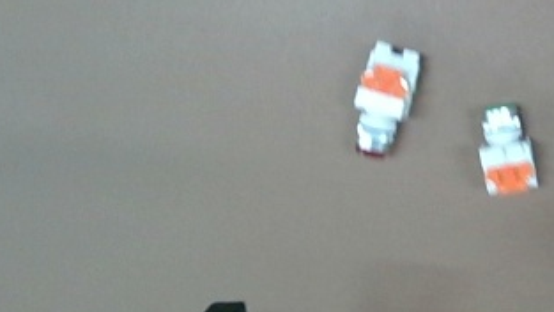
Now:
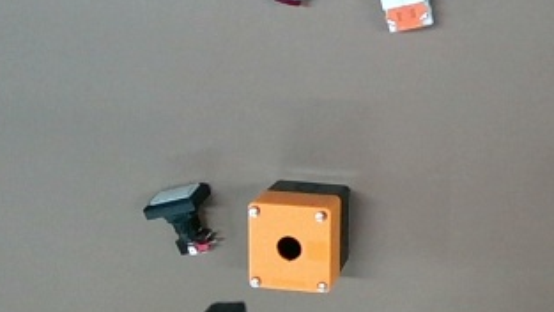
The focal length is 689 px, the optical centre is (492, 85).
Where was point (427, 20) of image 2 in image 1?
[531, 181]
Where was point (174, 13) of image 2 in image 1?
[240, 158]
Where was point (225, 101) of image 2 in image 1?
[291, 260]
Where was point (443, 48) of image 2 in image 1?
[546, 211]
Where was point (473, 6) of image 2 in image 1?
out of view
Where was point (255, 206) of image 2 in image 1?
out of view
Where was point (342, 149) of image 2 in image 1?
out of view
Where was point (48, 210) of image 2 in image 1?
out of view
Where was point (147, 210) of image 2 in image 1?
out of view
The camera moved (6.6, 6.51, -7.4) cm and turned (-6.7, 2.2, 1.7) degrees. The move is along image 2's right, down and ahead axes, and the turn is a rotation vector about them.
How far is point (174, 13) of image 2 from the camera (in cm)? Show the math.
Match in image 1: (240, 158)
Lens distortion: small
With the camera's turn undone = (240, 158) rotated by (6.7, -2.2, -1.7) degrees = (212, 86)
Parallax in y = 86 - 13 = 73 px
Pixels from centre = 86 - 85 = 1 px
Depth = (focal length · move down - pixels from centre · move ahead) / parallax = (689 · 6.51 - 1 · (-7.4)) / 73 = (4485.39 - (-7.4)) / 73 = 4492.79 / 73 = 61.5 cm
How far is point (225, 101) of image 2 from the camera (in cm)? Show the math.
Match in image 1: (291, 260)
Lens distortion: small
With the camera's turn undone = (291, 260) rotated by (6.7, -2.2, -1.7) degrees = (271, 184)
Parallax in y = 184 - 101 = 83 px
Pixels from centre = 184 - 85 = 99 px
Depth = (focal length · move down - pixels from centre · move ahead) / parallax = (689 · 6.51 - 99 · (-7.4)) / 83 = (4485.39 - (-732.6)) / 83 = 5217.99 / 83 = 62.9 cm
